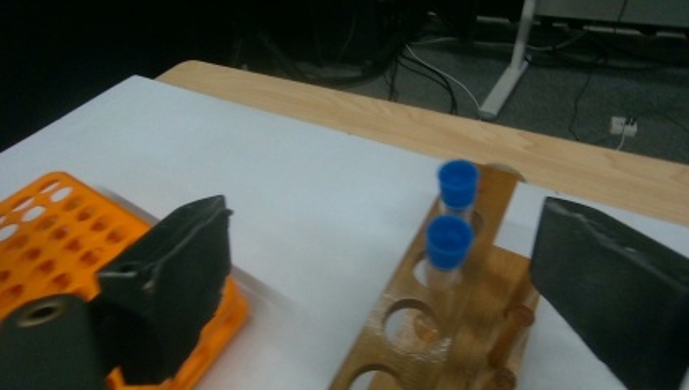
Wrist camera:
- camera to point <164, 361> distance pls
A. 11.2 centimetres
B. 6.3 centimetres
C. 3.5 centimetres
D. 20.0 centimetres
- B
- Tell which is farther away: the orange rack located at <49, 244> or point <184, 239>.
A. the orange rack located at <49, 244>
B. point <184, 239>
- A
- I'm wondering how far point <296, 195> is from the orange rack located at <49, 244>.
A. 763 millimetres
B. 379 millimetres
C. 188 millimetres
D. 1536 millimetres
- C
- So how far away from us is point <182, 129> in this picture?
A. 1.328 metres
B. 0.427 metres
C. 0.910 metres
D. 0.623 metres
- B
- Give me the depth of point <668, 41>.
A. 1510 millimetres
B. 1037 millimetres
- A
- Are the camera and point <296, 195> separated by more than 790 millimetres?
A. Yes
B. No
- B
